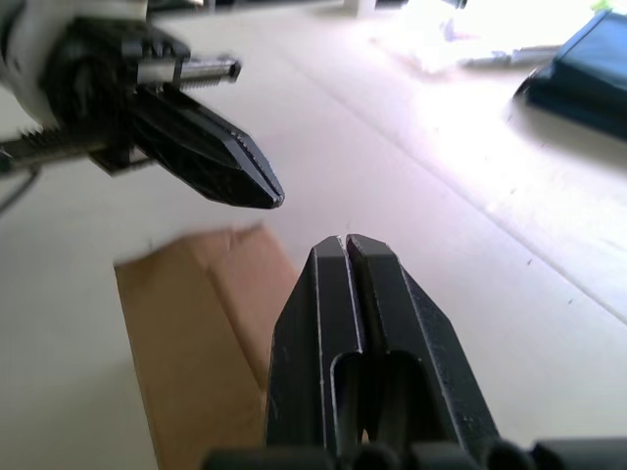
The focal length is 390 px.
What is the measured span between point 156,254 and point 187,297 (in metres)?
0.03

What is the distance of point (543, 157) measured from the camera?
1.086 feet

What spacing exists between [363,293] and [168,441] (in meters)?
0.08

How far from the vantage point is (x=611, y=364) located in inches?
7.58

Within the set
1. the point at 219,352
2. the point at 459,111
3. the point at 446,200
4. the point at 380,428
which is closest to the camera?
the point at 380,428

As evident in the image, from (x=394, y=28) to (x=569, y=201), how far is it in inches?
15.71

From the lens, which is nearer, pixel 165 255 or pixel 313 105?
pixel 165 255

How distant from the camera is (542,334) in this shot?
0.674ft

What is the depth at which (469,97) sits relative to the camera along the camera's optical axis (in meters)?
0.41

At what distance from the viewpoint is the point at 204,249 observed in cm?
15.3

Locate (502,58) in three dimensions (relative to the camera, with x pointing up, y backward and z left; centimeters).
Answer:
(21.3, -46.9, -23.3)

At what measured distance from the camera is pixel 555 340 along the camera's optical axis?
203 millimetres

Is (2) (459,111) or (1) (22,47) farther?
(2) (459,111)

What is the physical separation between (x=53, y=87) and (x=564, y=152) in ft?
1.24

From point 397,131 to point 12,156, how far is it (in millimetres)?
296

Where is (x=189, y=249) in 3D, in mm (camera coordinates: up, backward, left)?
(-7, -154, 50)

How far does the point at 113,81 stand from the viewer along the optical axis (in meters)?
0.15

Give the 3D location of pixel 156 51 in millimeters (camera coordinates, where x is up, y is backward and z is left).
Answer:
(72, -153, 63)

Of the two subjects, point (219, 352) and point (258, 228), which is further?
point (258, 228)

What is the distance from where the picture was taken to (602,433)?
169 mm

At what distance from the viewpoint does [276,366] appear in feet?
0.20

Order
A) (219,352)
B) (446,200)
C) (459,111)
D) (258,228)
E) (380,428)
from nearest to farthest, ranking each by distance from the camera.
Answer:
(380,428)
(219,352)
(258,228)
(446,200)
(459,111)
